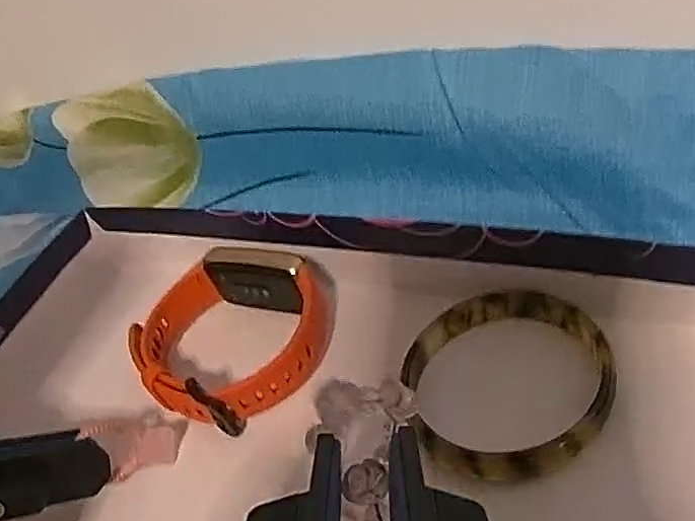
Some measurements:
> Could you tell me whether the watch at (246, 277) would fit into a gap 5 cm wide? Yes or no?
No
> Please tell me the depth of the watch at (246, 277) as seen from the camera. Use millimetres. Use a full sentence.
The camera is separated from the watch at (246, 277) by 213 mm.
